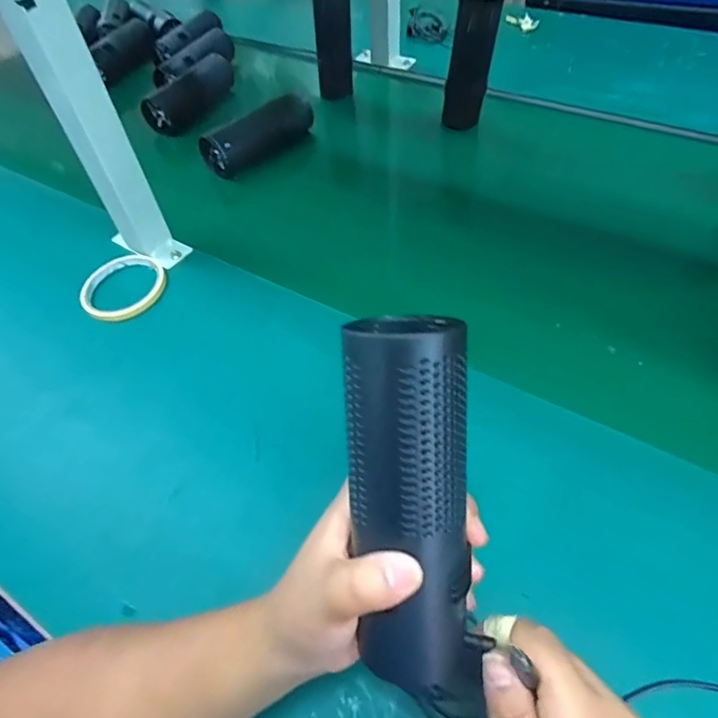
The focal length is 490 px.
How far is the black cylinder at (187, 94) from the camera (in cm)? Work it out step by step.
Endpoints: (147, 123), (233, 67)
True size ≈ 16.1 cm
Size in pixels = √((233 - 147)² + (123 - 67)²) = 103 px
Distance = focal length × true size / size in pixels = 490 × 16.1 / 103 = 76.6 cm
